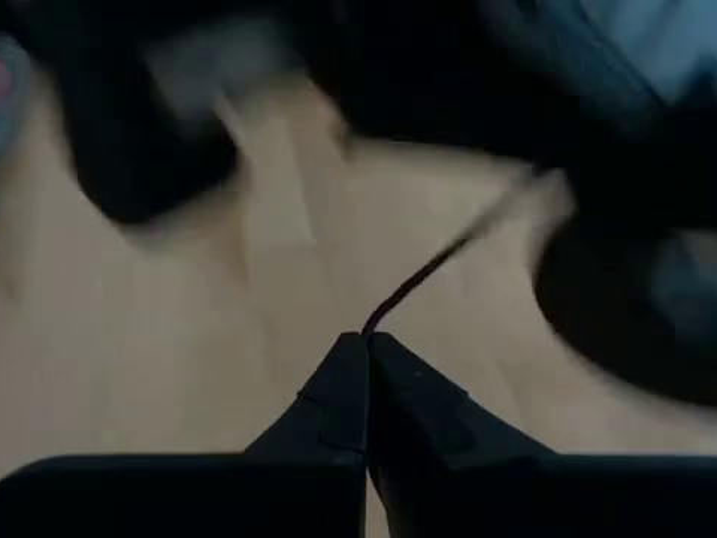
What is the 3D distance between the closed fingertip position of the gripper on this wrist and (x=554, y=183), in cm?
6.4

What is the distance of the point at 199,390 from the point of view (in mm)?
245

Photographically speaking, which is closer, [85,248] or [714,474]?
[714,474]

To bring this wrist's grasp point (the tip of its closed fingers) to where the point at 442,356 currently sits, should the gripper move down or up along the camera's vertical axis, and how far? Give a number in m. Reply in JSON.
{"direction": "down", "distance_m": 0.030}

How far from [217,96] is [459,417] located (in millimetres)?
68

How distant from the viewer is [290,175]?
0.342 m

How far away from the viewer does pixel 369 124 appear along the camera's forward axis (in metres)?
0.121

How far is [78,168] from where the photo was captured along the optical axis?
0.279 ft

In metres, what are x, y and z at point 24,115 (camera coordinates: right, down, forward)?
(-0.250, -0.115, 0.343)

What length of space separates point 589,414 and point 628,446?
0.075ft

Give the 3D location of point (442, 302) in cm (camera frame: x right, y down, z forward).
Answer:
(5.0, 2.0, 29.8)

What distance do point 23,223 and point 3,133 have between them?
0.078 meters

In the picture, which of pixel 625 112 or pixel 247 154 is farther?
pixel 247 154

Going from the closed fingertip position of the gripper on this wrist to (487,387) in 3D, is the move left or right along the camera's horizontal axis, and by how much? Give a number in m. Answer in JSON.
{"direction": "right", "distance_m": 0.068}

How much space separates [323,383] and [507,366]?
222 millimetres

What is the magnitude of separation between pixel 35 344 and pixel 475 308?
24.9 cm

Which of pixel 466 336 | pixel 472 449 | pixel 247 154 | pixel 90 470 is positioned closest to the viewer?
pixel 90 470

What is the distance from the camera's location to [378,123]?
0.121 m

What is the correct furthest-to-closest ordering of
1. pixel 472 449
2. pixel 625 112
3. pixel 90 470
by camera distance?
1. pixel 625 112
2. pixel 472 449
3. pixel 90 470

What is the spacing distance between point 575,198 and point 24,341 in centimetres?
26.8

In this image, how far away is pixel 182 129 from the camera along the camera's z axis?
8.1 centimetres

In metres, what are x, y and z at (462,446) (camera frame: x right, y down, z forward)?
(0.013, 0.022, 0.061)

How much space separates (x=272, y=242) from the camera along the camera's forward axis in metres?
0.306

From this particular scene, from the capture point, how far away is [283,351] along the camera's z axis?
0.265 meters

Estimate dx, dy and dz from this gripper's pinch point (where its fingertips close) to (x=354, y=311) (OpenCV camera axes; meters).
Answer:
(-0.005, 0.006, 0.176)

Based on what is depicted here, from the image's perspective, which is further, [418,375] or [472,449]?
[418,375]

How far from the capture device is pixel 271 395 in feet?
0.820
